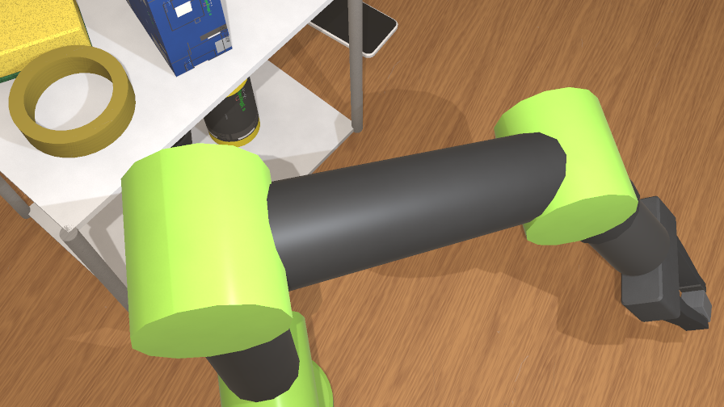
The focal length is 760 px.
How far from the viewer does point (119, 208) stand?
36.79 inches

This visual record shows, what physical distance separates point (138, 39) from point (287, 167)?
0.299 m

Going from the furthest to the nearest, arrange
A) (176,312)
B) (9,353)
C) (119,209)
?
1. (119,209)
2. (9,353)
3. (176,312)

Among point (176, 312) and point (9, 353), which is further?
point (9, 353)

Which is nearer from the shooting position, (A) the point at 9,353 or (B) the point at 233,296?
(B) the point at 233,296

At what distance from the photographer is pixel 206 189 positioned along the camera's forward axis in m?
0.398

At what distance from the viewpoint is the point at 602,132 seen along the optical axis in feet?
1.868

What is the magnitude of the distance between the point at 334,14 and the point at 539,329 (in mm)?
517

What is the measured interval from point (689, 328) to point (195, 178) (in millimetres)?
571

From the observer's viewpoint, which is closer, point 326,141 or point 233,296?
point 233,296

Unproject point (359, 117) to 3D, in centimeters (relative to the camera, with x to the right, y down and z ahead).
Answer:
(-0.3, -10.9, 95.9)

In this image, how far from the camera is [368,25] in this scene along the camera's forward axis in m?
1.057

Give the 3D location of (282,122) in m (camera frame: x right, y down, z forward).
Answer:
(-0.104, -0.106, 0.989)

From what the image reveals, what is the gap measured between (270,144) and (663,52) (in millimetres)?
557

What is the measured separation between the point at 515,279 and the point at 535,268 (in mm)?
28

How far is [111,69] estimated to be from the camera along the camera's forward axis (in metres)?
0.661

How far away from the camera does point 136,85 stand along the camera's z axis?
0.682 meters

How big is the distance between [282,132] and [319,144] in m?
0.052

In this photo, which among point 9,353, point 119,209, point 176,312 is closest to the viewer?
point 176,312

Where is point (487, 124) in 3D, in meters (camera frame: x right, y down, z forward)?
(0.166, -0.104, 0.995)

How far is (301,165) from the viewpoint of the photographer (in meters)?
0.960

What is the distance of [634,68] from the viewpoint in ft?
3.393

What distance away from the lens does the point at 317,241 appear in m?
0.431
